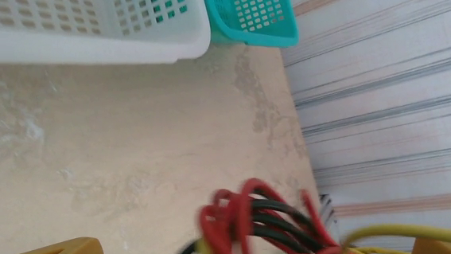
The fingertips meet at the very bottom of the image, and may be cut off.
In the gripper's forward direction, the gap from the tips to the white basket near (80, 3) measures 256 millimetres.
The side of the gripper that the white basket is on is the left.
